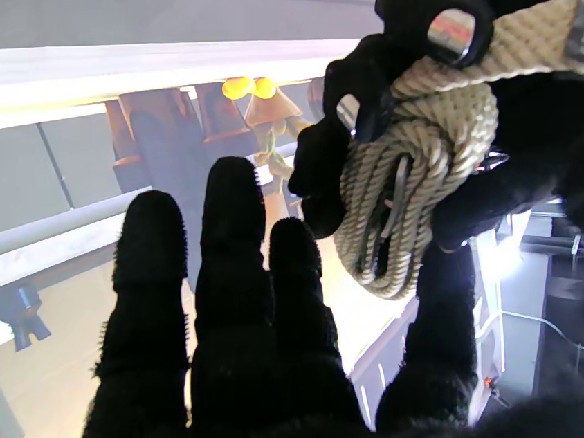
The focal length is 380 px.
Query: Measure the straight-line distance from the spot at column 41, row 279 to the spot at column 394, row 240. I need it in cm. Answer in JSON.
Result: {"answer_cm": 34.8}
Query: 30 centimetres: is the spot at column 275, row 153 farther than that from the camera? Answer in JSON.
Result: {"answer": true}
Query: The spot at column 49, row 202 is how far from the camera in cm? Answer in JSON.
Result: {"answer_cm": 36.2}
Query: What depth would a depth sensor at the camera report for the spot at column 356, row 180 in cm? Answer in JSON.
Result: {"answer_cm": 14.3}
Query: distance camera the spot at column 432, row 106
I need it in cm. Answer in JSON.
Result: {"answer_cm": 11.5}
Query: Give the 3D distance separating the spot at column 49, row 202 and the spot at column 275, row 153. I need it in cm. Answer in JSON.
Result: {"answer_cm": 29.8}
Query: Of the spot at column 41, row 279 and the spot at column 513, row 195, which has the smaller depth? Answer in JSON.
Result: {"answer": "spot at column 513, row 195"}
